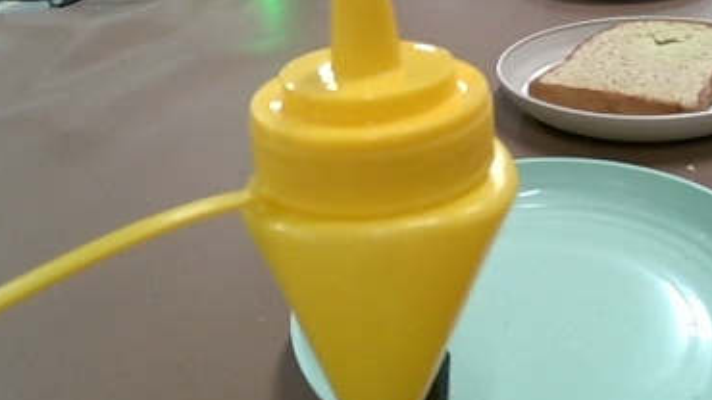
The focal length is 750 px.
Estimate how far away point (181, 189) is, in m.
0.444
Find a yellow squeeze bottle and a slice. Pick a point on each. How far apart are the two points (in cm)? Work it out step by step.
Yellow squeeze bottle: at (383, 183), depth: about 10.1 cm
Slice: at (653, 64), depth: about 51.0 cm
Gap in the image plane: about 15.1 cm
Depth gap = 51.0 - 10.1 = 40.9 cm
Straight-line distance = sqrt(gap in the image plane^2 + depth gap^2) = sqrt(15.1^2 + 40.9^2) = 43.6 cm
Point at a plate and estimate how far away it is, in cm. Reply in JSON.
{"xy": [639, 341], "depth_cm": 28.6}
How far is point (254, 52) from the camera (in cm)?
67.4
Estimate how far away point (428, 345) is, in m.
0.110
